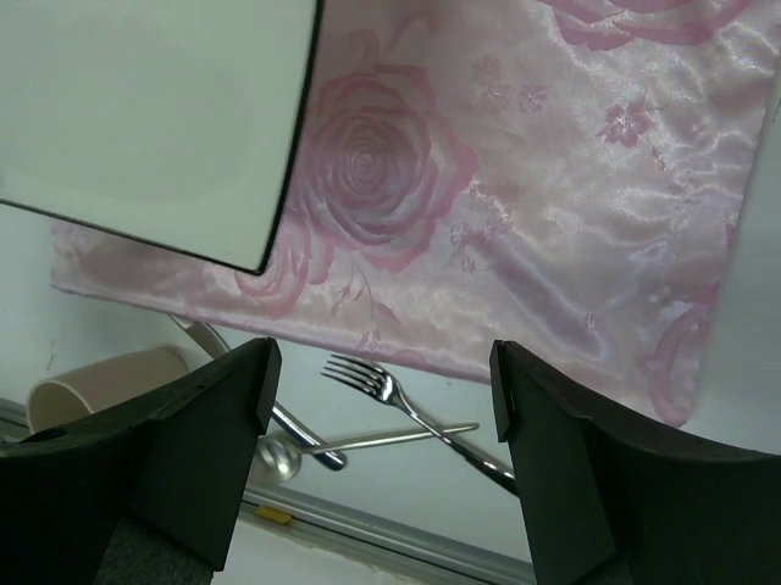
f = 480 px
Q1. Starting at the pink cloth at (x=521, y=171) in the picture, would you move down or up to reach the fork at (x=370, y=378)?
A1. down

Q2. Looking at the picture, is the fork at (x=370, y=378) to the right or to the left of the fingertips?
A2. left

Q3. Should the pink cloth at (x=521, y=171) go left or right, in this view, to end up in line with the gripper?
A3. left

